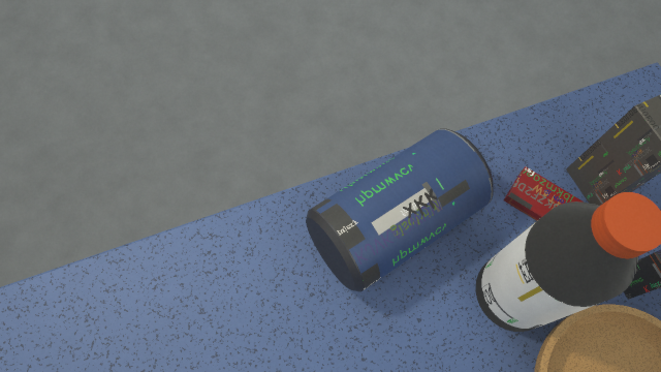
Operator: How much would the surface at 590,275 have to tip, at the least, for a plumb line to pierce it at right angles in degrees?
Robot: Around 64°.
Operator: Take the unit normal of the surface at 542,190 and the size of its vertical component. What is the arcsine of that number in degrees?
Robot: Around 90°.
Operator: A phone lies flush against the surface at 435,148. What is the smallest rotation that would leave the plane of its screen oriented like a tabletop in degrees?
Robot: Around 29°.
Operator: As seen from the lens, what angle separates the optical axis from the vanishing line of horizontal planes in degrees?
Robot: Around 67°.
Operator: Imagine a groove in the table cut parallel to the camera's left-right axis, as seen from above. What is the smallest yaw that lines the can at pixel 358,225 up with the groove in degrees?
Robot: Around 35°.
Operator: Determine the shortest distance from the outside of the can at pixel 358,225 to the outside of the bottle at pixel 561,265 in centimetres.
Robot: Around 3cm.
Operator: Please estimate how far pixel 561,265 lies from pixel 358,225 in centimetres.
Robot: Around 12cm.
